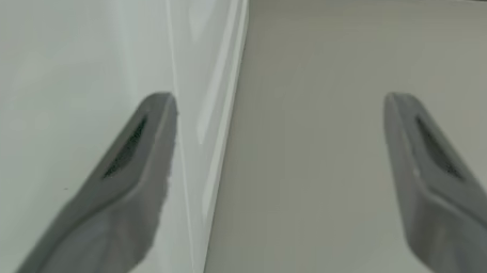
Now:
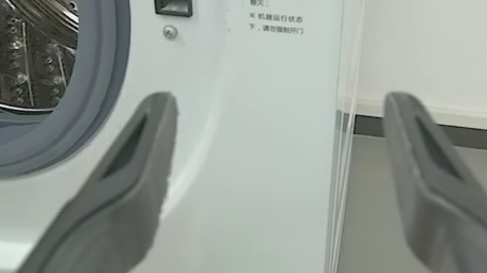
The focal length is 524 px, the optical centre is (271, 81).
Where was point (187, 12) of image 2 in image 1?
out of view
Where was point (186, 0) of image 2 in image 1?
out of view
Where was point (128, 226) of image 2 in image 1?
on the gripper
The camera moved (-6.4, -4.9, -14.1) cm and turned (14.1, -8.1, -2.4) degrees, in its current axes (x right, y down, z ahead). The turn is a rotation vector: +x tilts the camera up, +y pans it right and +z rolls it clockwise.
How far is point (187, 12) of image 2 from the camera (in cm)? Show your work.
Same point in image 1: out of view, so can't triangulate
Depth ~ 31.0 cm
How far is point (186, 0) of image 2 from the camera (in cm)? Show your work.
Same point in image 1: out of view, so can't triangulate
Depth ~ 30.9 cm
